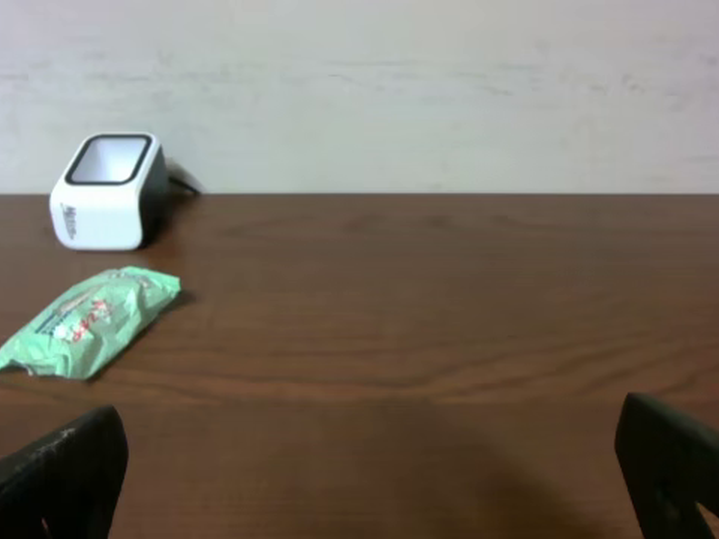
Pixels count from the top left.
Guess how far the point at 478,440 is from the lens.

Approximately 11.4 inches

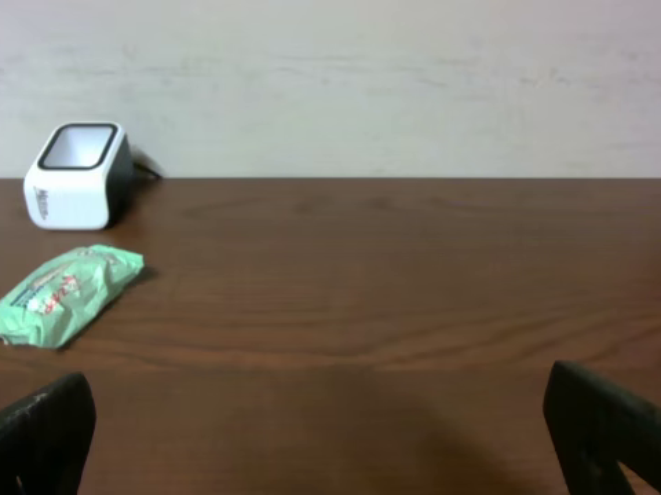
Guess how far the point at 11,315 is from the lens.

Approximately 12.3 inches

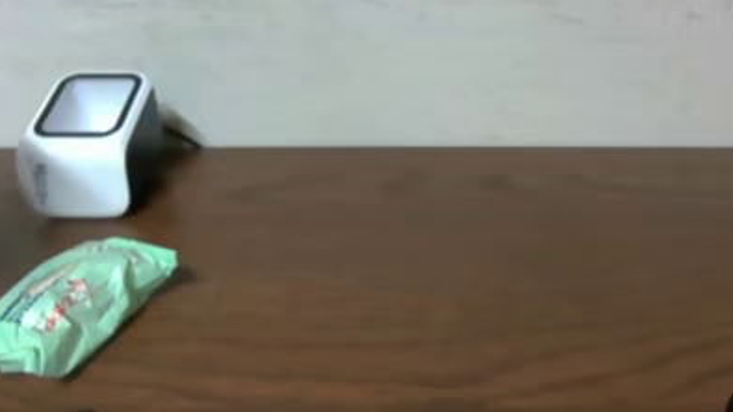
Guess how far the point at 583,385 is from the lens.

Approximately 12.5 inches

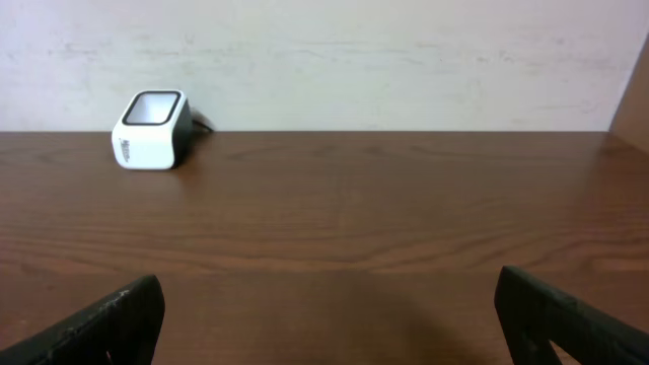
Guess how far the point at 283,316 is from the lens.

Approximately 10.8 inches

